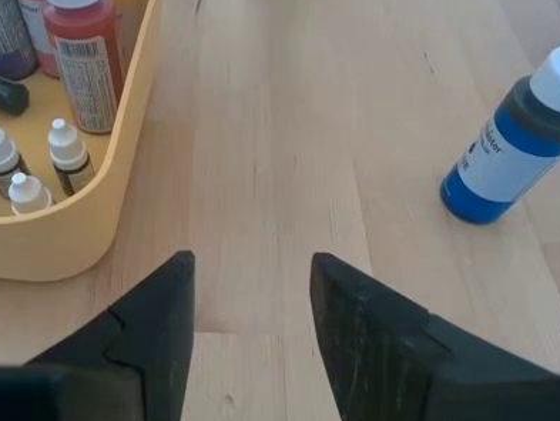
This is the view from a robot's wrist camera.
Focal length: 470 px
- If a spotlight crossed the photo starting at the left edge, would it light the blue-capped bottle at <535, 127> before or after lighting the centre?
- After.
- Want the yellow bin at <96, 203> farther from the image centre? Push it from which side, right or left?
- Right.
- If only the gripper can be moved, which way, right or left, should it go in the camera image to line up with the blue-capped bottle at <535, 127>?
- Right.
